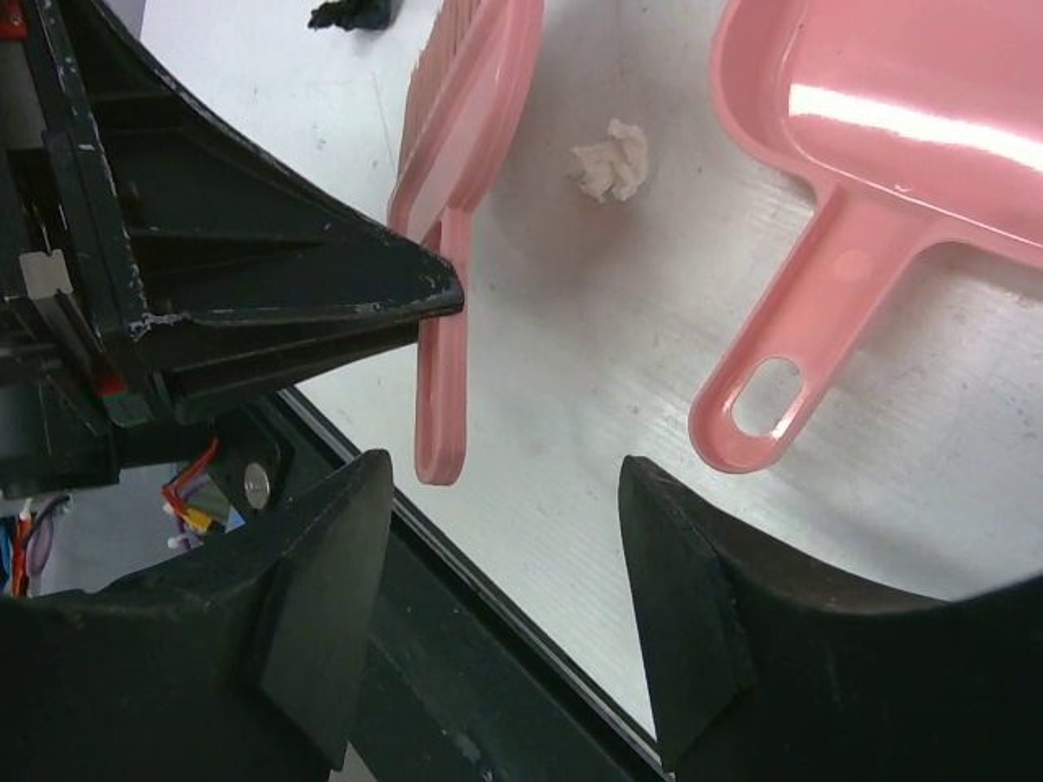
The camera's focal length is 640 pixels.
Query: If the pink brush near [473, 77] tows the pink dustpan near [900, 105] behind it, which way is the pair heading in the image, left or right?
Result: Left
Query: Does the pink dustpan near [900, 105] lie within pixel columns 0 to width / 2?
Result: No
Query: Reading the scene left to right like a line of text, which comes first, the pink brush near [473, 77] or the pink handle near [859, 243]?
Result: The pink brush
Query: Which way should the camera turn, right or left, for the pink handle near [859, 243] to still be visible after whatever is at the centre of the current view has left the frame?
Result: Right
